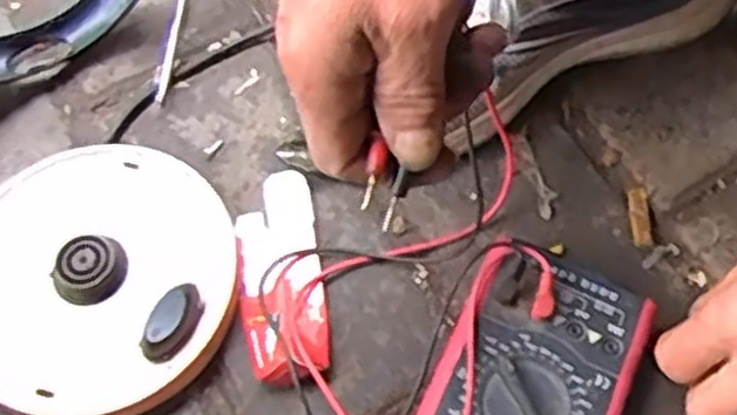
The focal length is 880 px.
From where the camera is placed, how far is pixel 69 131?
52.4 centimetres

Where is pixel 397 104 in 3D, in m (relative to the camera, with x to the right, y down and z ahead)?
(0.010, -0.037, 0.312)

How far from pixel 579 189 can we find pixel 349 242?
5.37 inches

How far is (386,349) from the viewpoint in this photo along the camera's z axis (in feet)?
1.53

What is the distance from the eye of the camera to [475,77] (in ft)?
1.13

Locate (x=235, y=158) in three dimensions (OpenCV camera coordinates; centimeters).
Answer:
(-7.6, -2.9, 51.2)

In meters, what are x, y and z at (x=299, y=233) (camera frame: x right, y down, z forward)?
(-0.037, 0.014, 0.491)

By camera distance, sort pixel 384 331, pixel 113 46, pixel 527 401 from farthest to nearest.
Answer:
pixel 113 46, pixel 384 331, pixel 527 401

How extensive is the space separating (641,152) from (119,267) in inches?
11.74

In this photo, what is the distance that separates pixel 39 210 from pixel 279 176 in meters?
0.13

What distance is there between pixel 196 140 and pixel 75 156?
0.07 meters

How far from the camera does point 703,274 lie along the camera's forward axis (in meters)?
0.48

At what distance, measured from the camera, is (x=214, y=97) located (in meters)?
0.53

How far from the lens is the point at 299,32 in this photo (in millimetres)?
296

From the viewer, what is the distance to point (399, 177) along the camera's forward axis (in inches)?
13.31

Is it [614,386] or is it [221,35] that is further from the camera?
[221,35]

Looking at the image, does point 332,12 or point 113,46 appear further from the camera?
point 113,46

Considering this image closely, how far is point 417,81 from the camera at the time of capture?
0.30m

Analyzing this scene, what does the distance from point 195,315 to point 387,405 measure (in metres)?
0.11

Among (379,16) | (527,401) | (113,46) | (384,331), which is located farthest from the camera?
(113,46)

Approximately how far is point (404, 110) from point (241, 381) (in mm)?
203

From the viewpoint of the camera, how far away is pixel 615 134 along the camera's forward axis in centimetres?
51.7

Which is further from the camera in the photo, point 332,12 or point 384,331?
point 384,331
